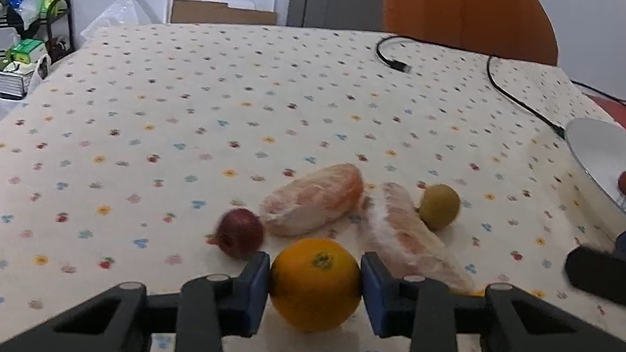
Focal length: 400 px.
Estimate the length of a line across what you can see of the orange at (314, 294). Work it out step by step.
Physical size: about 3.5 cm
Opposite edges: (312, 238), (317, 332)
Size in pixels = sqrt((317 - 312)^2 + (332 - 238)^2) = 94 px
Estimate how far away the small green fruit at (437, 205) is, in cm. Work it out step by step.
Physical size: about 2.5 cm
Opposite edges: (423, 191), (453, 221)
Size in pixels = sqrt((453 - 423)^2 + (221 - 191)^2) = 42 px
Distance from the camera = focal length * physical size / size in pixels = 400 * 2.5 / 42 = 23.8 cm
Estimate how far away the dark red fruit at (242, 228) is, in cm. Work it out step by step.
Physical size: about 2.4 cm
Opposite edges: (225, 254), (254, 213)
Size in pixels = sqrt((254 - 225)^2 + (254 - 213)^2) = 50 px
Distance from the camera = focal length * physical size / size in pixels = 400 * 2.4 / 50 = 19.2 cm
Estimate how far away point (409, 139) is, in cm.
31.0
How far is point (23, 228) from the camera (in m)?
0.175
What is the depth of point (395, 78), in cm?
40.3
